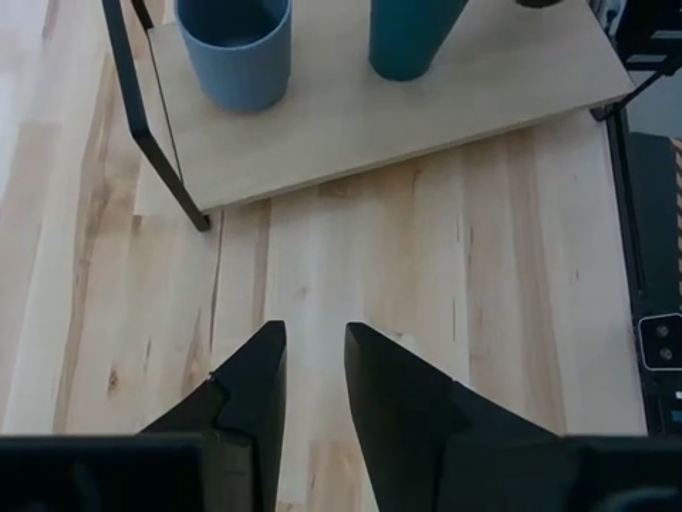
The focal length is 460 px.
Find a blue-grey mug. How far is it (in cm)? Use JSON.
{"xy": [236, 30], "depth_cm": 40.0}
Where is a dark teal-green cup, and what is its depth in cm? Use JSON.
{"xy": [414, 23], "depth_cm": 34.0}
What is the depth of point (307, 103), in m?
0.410
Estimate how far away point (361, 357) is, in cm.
9.0
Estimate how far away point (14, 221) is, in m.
0.442
